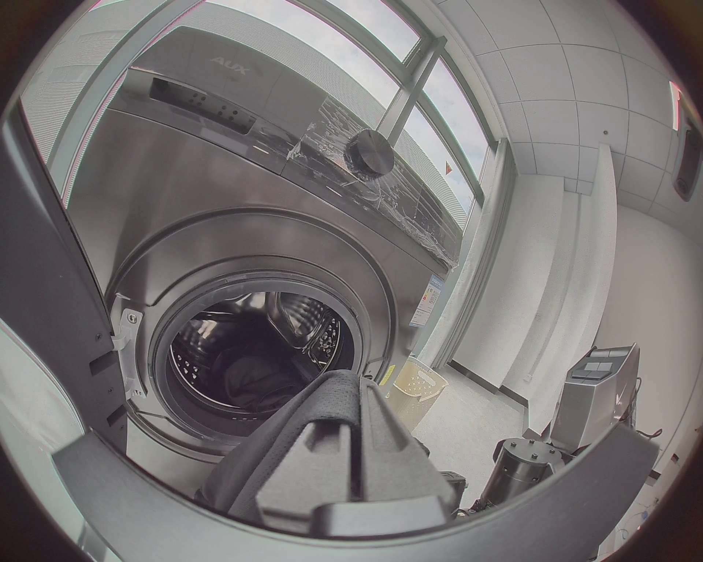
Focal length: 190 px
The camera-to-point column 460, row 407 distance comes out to 121.3cm.
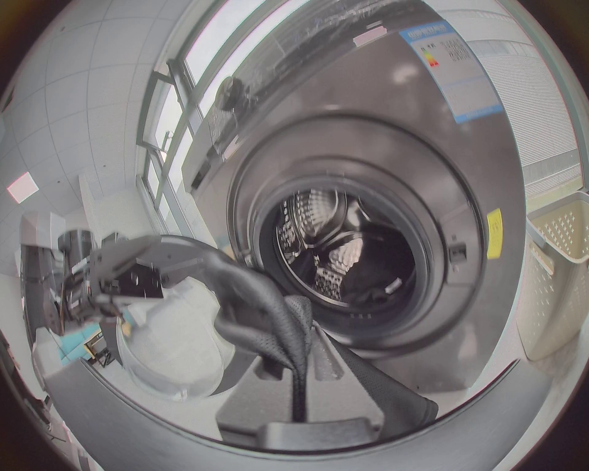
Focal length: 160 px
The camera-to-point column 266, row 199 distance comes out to 25.3cm.
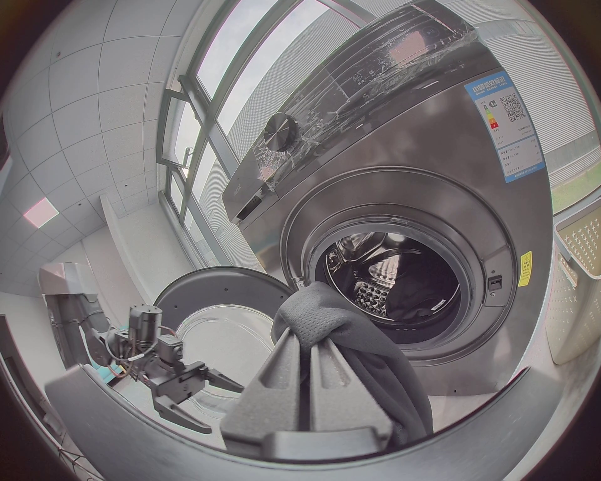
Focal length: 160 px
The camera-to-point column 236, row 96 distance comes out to 108.9cm.
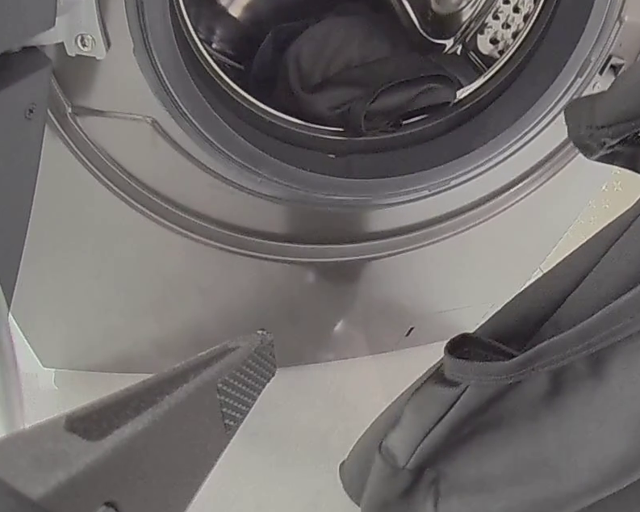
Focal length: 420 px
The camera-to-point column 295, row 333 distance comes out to 48.4cm.
